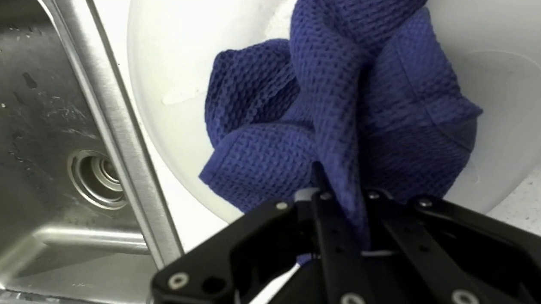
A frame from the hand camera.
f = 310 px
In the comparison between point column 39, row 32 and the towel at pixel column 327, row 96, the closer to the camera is the towel at pixel column 327, row 96.
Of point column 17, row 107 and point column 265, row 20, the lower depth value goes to point column 265, row 20.
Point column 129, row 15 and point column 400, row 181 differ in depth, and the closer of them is point column 400, row 181.
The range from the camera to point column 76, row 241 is 0.586 m.
